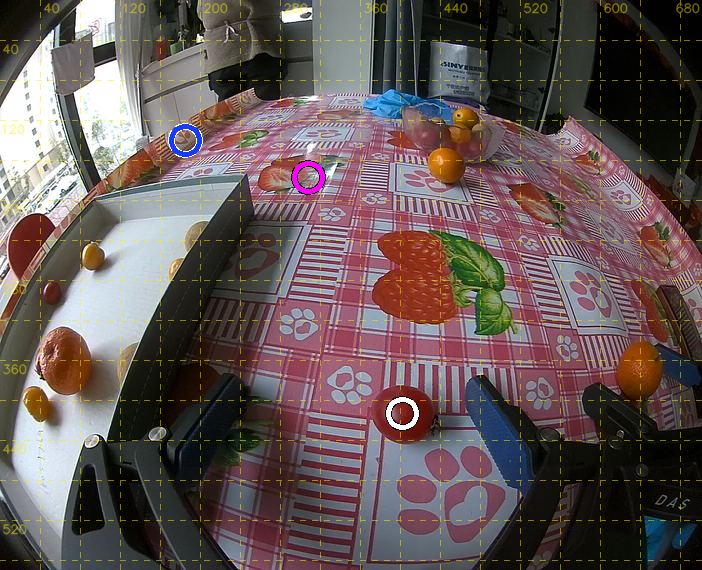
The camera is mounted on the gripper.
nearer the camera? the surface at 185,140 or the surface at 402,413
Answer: surface at 402,413
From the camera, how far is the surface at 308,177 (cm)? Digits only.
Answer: 23.5
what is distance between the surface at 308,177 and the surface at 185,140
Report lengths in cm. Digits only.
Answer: 28.9
